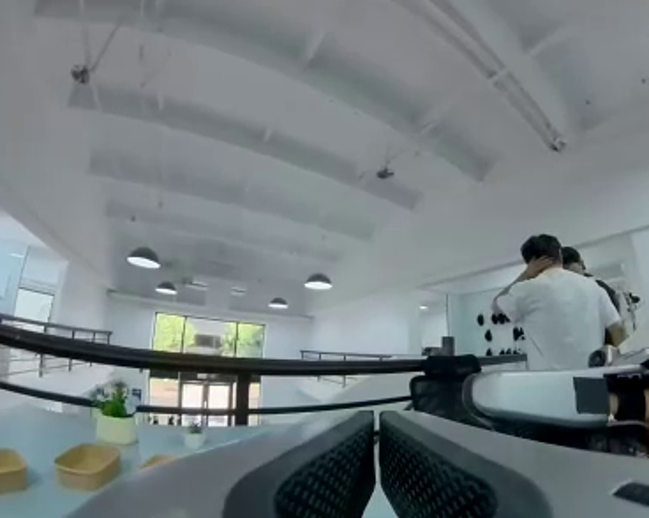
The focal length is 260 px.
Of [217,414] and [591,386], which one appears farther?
[217,414]

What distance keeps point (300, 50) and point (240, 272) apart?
5.467 m

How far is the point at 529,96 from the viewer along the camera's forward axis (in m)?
1.922

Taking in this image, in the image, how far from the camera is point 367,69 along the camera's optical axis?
239.4cm

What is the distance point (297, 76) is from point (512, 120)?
2.429 metres

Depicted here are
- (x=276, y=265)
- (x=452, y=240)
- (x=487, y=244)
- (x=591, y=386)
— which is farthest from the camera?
(x=276, y=265)

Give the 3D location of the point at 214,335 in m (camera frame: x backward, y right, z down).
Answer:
(-6.585, -2.867, 1.918)

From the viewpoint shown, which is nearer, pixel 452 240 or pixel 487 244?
pixel 487 244

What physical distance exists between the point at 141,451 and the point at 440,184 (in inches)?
178.05

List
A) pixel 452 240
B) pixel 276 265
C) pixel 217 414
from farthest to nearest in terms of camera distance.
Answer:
pixel 276 265
pixel 452 240
pixel 217 414

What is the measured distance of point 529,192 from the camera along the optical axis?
276.4 cm

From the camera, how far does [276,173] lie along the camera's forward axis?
13.745ft

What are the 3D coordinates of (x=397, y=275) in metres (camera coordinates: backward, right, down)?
(-4.783, 1.346, 0.302)

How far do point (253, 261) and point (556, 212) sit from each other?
605.1cm

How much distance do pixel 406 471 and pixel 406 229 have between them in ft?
16.225

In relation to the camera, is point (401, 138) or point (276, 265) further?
point (276, 265)

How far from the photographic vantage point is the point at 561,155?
2376 millimetres

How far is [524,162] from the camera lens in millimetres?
2858

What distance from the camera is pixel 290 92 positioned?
111.39 inches

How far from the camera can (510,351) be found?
398.0 cm

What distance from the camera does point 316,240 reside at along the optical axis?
5.794 metres

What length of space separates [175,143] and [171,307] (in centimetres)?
425.9

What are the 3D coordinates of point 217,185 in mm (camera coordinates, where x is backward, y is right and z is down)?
(-4545, -1860, -1273)
